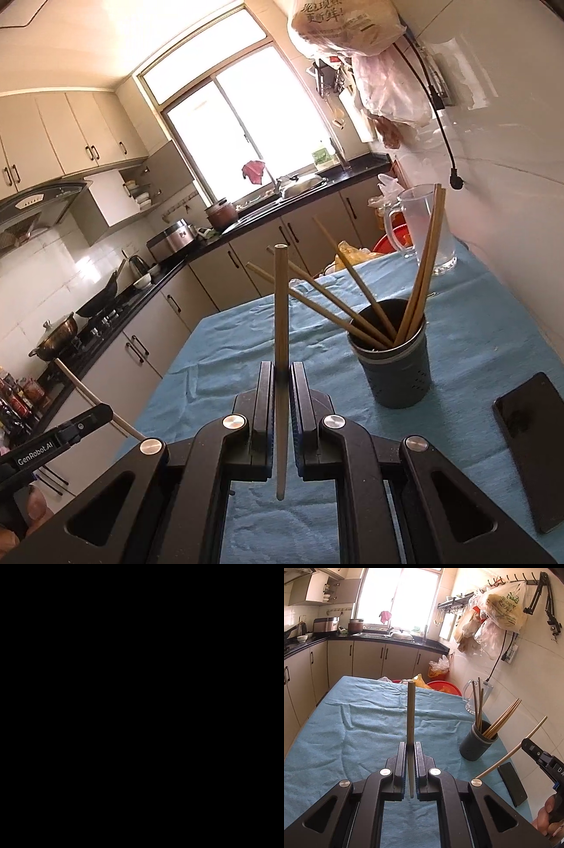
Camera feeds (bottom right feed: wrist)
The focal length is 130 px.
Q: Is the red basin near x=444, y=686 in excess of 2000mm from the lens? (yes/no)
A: No
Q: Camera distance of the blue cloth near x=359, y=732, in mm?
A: About 322mm
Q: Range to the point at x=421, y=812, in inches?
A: About 8.0in
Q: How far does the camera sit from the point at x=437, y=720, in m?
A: About 0.464m
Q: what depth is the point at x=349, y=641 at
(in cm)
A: About 117.0cm
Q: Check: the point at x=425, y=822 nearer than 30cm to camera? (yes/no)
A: Yes
